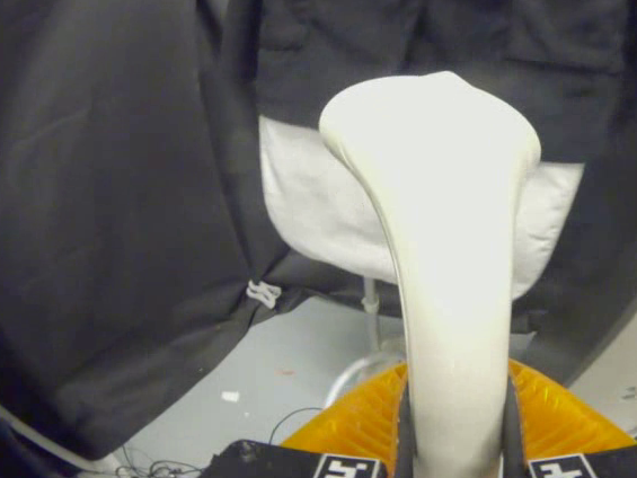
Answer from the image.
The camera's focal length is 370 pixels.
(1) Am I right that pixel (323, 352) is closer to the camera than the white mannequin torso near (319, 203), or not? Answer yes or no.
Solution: no
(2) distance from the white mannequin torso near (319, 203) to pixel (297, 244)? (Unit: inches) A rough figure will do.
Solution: 3 inches
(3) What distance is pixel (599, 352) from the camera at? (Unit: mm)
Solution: 341 millimetres
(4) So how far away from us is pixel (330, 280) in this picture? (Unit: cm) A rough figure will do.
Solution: 148 centimetres
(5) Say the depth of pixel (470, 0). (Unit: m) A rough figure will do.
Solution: 0.22 metres
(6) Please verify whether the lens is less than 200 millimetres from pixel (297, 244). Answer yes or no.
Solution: no
